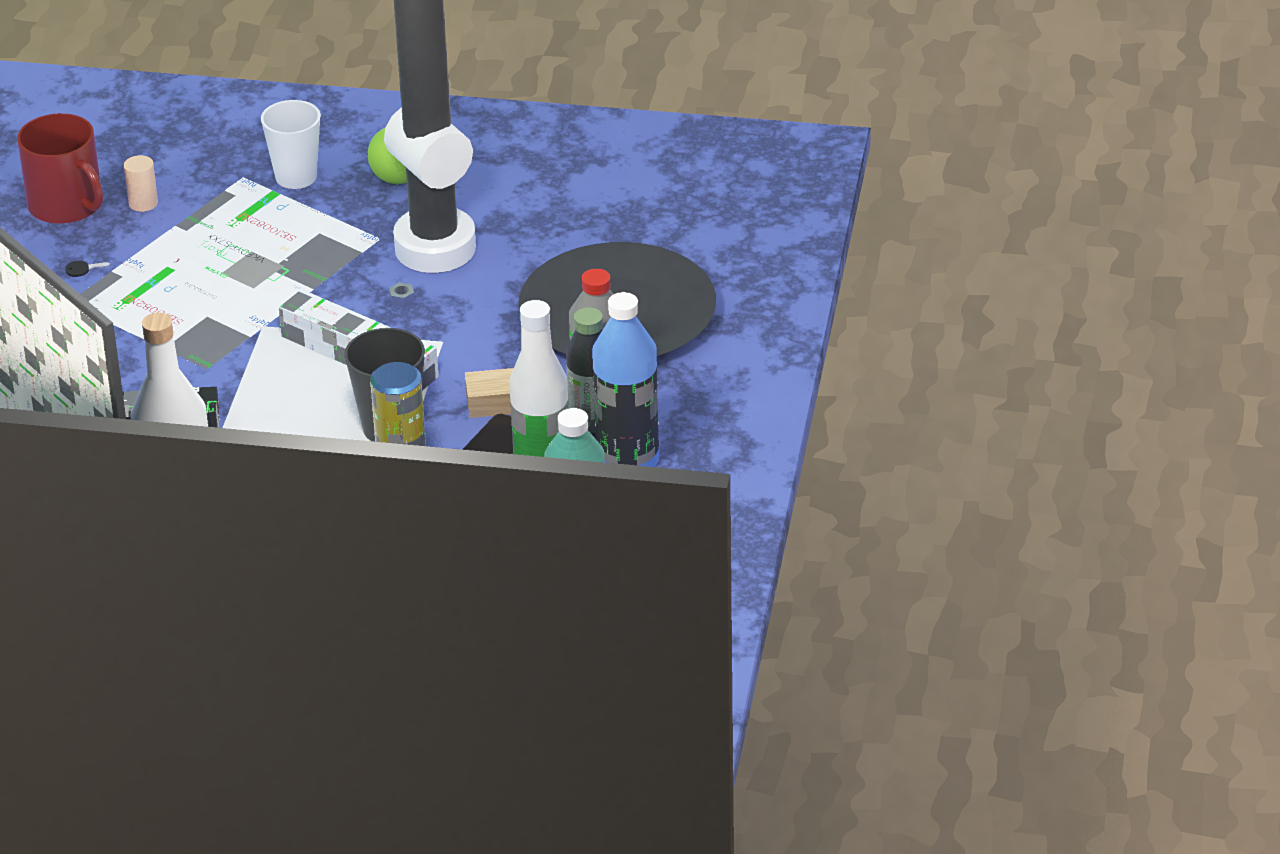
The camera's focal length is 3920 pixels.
The distance between the lens and the block located at <488, 392> is 4.22 m.
Measured in 3D, the distance from the block located at <488, 392> to the bottle located at <536, 384> is 0.20 m.
The distance between the lens and the bottle located at <536, 384> is 4.03 m.
Of the two, the surface at <374, 348> and the surface at <583, 525>, the farther is the surface at <374, 348>.
The difference in camera distance, the surface at <1095, 32> minus the can located at <398, 404>, is 2.01 m.
The vector from the can located at <398, 404> to the nut located at <401, 294> has a length of 0.36 m.
